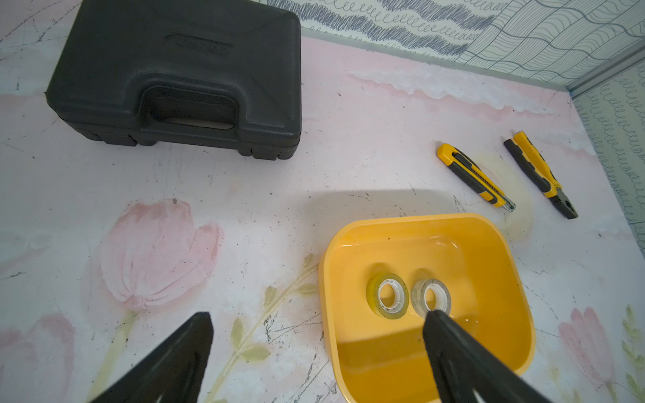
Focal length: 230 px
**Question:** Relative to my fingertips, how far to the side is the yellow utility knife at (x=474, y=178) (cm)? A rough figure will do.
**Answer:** 25 cm to the right.

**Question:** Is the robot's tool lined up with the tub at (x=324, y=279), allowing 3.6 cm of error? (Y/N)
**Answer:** N.

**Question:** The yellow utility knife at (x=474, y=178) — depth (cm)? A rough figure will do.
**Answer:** 37 cm.

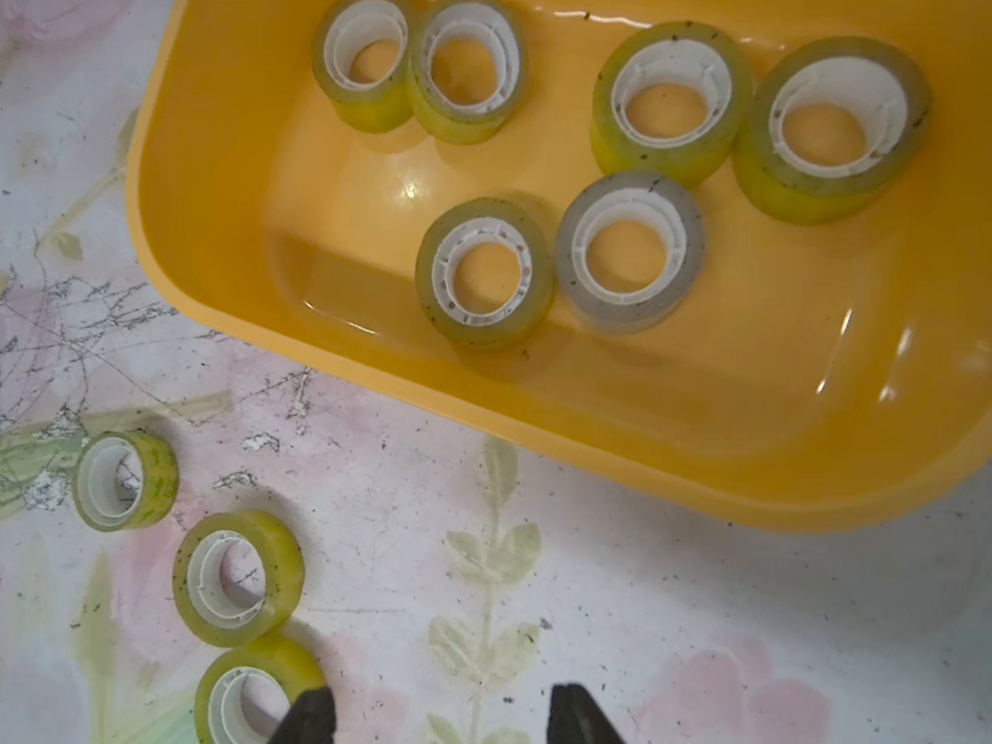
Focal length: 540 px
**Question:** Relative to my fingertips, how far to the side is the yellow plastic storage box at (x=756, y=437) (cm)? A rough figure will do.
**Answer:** 11 cm to the right.

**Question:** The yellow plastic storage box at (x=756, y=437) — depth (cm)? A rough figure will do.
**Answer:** 18 cm.

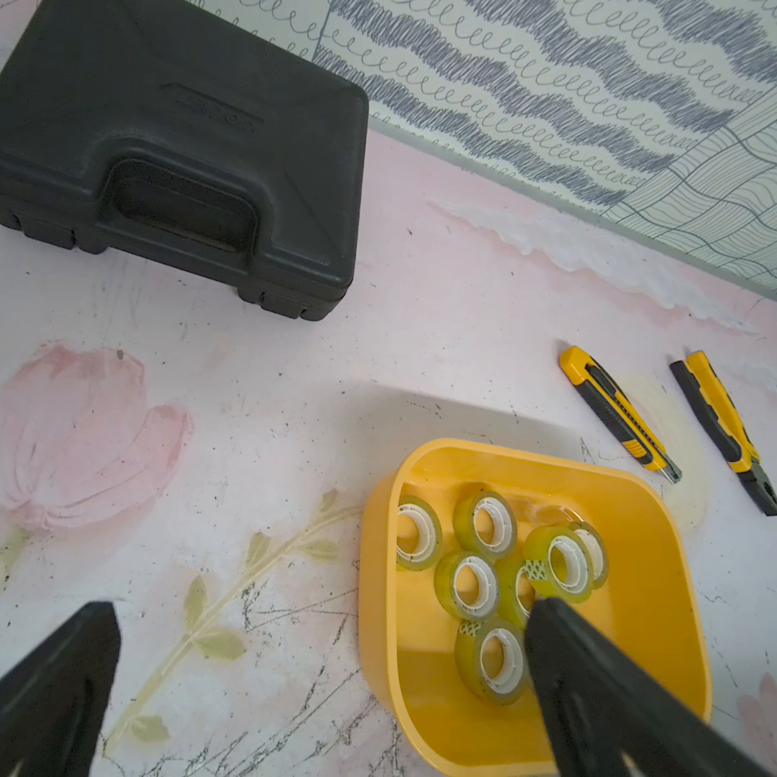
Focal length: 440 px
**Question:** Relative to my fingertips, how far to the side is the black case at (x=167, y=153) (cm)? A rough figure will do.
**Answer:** 10 cm to the left.

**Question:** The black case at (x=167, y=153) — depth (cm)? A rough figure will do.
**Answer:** 27 cm.

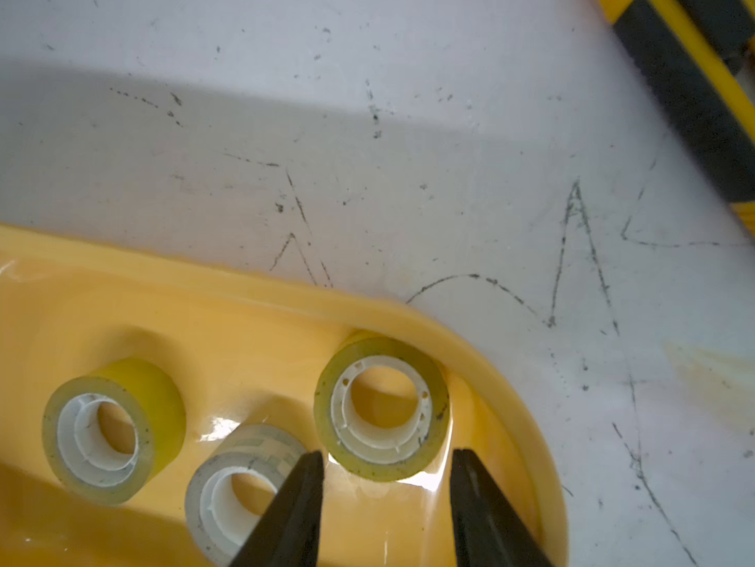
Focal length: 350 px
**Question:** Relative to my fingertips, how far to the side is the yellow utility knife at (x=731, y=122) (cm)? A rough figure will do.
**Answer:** 10 cm to the right.

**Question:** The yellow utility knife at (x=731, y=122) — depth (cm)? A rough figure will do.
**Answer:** 10 cm.

